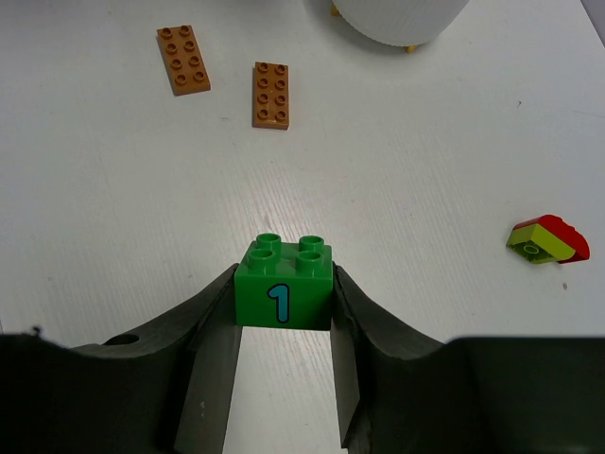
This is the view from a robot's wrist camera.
grip width for the green brick at (285, 281): 1.3 inches.
lens-to-green brick at (285, 281) distance: 4.7 inches.
